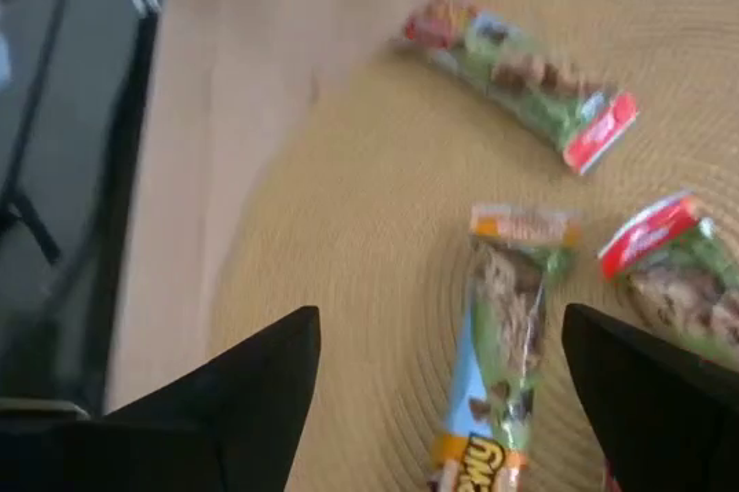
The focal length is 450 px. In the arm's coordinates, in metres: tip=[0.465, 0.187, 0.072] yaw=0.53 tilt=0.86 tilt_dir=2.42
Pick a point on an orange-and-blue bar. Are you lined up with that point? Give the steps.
Orange-and-blue bar: at (505, 340)
Where the gripper would land, going straight down: (486, 365)
Gap right in the picture: about 0.008 m
Gap up in the picture: about 0.009 m
Picture right, in the arm's axes = (cos(yaw), sin(yaw)) = (cos(0.53), sin(0.53)) = (0.863, 0.506)
Picture up, in the arm's axes = (-sin(yaw), cos(yaw)) = (-0.506, 0.863)
Move = gap right * picture right + gap up * picture up = 0.008 * (0.863, 0.506) + 0.009 * (-0.506, 0.863) = (0.002, 0.012) m
Goal = tip + move = (0.465, 0.187) + (0.002, 0.012) = (0.467, 0.199) m
Length of the move = sqrt(0.002^2 + 0.012^2) = 0.012 m
Lined up (within 0.02 m)? 0.012 < 0.02, so yes
